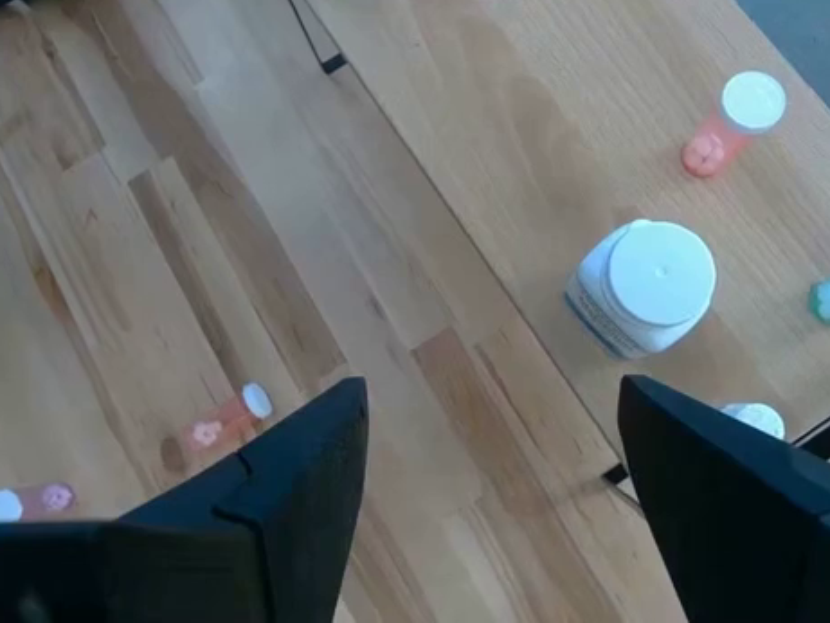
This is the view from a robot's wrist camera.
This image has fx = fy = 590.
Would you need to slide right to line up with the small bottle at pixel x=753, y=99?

yep

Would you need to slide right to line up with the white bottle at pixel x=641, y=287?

yep

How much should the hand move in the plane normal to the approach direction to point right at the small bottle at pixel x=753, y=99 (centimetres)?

right 11.9 centimetres, up 4.9 centimetres

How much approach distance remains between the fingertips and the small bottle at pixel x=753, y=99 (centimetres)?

16.5 centimetres

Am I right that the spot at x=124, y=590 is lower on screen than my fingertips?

yep

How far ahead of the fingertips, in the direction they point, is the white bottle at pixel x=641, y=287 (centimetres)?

10.4 centimetres

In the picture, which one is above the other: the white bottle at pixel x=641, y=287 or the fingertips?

the white bottle at pixel x=641, y=287

